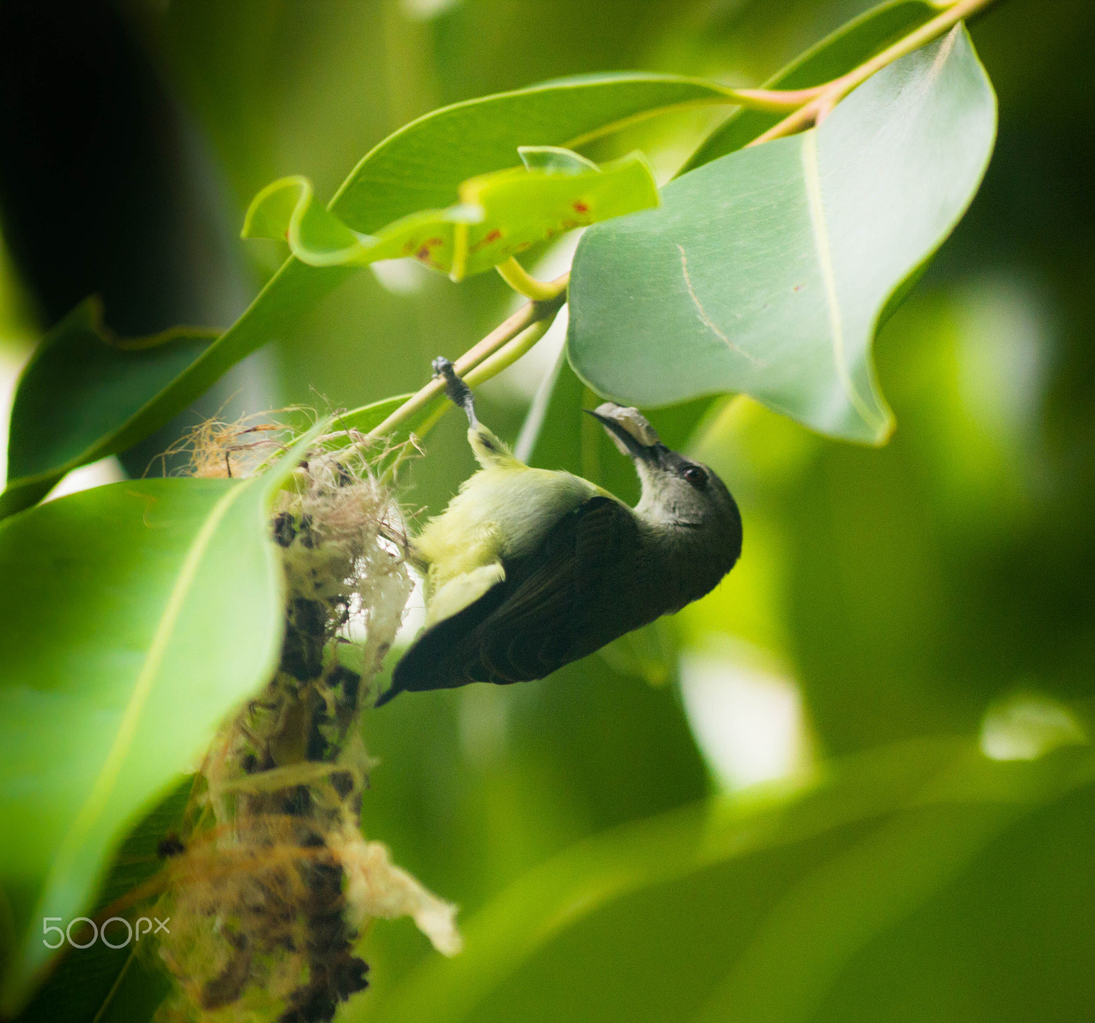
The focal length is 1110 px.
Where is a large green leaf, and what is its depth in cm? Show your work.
Location: (788, 253)
Opposite edges: (598, 391), (992, 98)
Size in pixels = √((992 − 598)² + (391 − 98)²) = 491 px
True size ≈ 7.7 cm
Distance = focal length × true size ÷ size in pixels = 1110 × 7.7 ÷ 491 = 17.4 cm
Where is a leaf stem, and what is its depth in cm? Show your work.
Location: (484, 354)
Opposite edges: (370, 437), (569, 277)
Size in pixels = √((569 − 370)² + (437 − 277)²) = 255 px
True size ≈ 4.8 cm
Distance = focal length × true size ÷ size in pixels = 1110 × 4.8 ÷ 255 = 20.9 cm
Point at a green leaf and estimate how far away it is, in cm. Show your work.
Location: (378, 195)
Opposite edges: (0, 496), (695, 80)
Size in pixels = √((695 − 0)² + (496 − 80)²) = 810 px
True size ≈ 16.6 cm
Distance = focal length × true size ÷ size in pixels = 1110 × 16.6 ÷ 810 = 22.7 cm
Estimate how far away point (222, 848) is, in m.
0.184
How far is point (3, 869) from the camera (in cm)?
13.6
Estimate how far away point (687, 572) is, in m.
0.219
